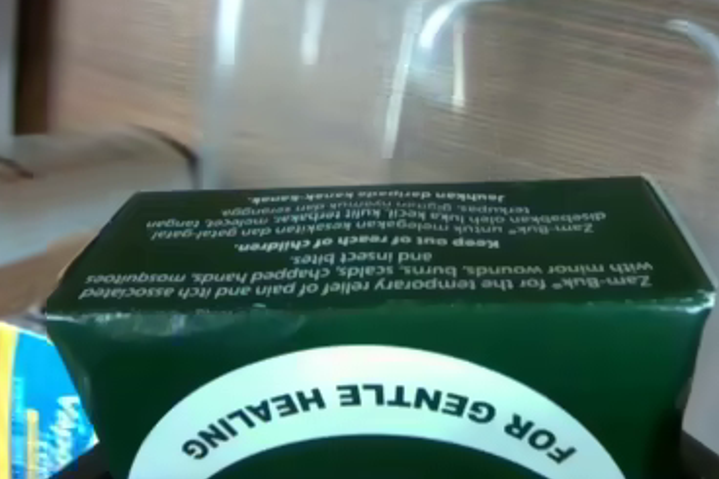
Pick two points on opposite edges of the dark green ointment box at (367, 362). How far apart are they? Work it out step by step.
True size ≈ 6.2 cm
Endpoints: (65, 362), (694, 362)
Size in pixels = 694 - 65 = 629 px
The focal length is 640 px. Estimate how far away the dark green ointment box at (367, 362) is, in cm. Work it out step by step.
Distance from the camera = focal length × true size / size in pixels = 640 × 6.2 / 629 = 6.3 cm
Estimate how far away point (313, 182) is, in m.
0.245
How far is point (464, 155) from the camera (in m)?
0.225
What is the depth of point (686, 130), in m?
0.202
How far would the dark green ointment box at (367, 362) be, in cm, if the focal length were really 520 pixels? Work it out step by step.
Distance from the camera = focal length × true size / size in pixels = 520 × 6.2 / 629 = 5.1 cm
